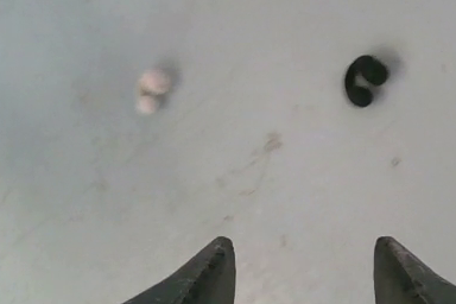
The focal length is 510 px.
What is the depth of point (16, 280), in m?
0.366
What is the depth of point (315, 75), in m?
0.283
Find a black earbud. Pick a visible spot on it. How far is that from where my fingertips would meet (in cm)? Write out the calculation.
Where the fingertips would meet: at (302, 247), depth ≈ 14.9 cm
Black earbud: at (368, 69), depth ≈ 26.1 cm
Ahead = object depth − fingertip depth = 26.1 − 14.9 = 11.2 cm
Right of the fingertips ≈ 3.3 cm
Down from the fingertips ≈ -7.7 cm
Distance = √(ahead² + right² + down²) = √(11.2² + 3.3² + (-7.7)²) = 14.0 cm
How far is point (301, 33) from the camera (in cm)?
28.6
